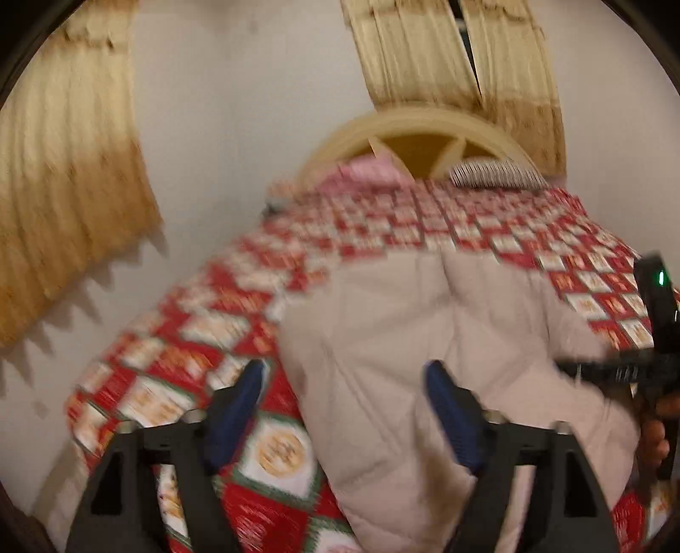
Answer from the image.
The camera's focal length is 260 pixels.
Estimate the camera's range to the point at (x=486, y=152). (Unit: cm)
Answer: 134.9 centimeters.
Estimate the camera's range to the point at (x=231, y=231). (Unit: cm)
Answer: 195.3 centimeters.
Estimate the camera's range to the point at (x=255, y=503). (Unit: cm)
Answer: 16.2 centimeters.
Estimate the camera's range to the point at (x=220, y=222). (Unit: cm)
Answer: 182.1 centimeters.
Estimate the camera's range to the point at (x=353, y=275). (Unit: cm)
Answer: 22.2 centimeters.
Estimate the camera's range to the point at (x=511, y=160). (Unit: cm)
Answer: 131.2 centimeters.
